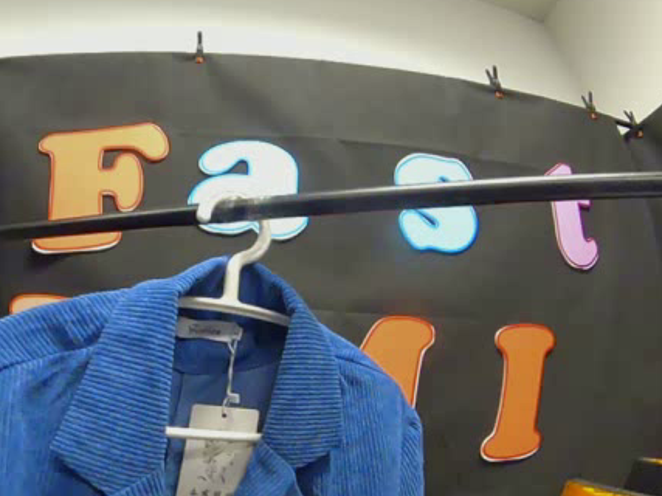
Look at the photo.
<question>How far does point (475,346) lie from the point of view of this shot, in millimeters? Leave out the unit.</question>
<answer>955</answer>
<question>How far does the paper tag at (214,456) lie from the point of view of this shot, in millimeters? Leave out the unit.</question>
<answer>320</answer>
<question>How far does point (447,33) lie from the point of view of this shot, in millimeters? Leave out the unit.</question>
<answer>2160</answer>
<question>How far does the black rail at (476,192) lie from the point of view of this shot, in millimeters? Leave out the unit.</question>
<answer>339</answer>
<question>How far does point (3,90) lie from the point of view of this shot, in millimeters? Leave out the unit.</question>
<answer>966</answer>
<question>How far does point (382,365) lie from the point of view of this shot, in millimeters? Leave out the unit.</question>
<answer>896</answer>
